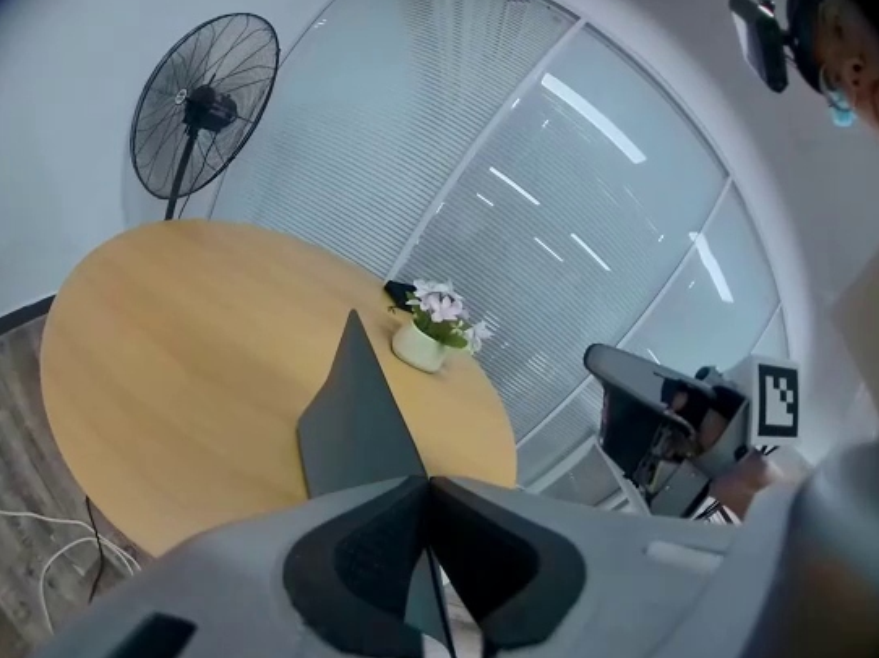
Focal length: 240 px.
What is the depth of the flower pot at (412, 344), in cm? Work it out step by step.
Real size ≈ 11.8 cm
Edge pixels: (396, 333), (440, 365)
Size in pixels = √((440 − 396)² + (365 − 333)²) = 54 px
Depth = focal length × real size / size in pixels = 240 × 11.8 / 54 = 52.4 cm
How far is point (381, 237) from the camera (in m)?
0.986
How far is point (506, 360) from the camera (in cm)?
116.1
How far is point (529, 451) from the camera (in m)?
1.376
